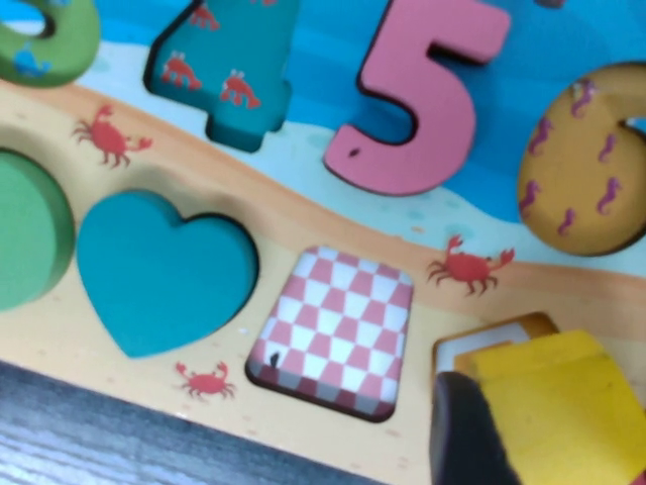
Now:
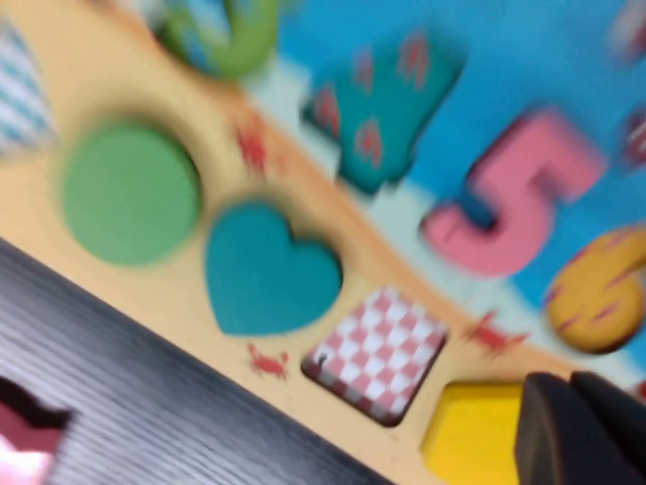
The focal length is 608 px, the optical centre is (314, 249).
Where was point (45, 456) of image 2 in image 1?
out of view
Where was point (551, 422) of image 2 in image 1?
on the gripper
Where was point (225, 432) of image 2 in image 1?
out of view
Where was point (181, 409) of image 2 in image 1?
out of view
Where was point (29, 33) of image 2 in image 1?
out of view
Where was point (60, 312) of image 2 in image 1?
out of view
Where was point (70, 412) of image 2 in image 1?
out of view
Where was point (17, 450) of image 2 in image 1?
out of view
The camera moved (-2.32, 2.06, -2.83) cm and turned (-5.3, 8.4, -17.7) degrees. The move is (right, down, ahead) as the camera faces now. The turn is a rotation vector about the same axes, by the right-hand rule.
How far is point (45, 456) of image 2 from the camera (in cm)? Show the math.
In image 1: out of view, so can't triangulate
Estimated depth ≈ 18.9 cm
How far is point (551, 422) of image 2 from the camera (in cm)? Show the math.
In image 1: it moves with the camera, so can't triangulate
Estimated depth ≈ 9.3 cm
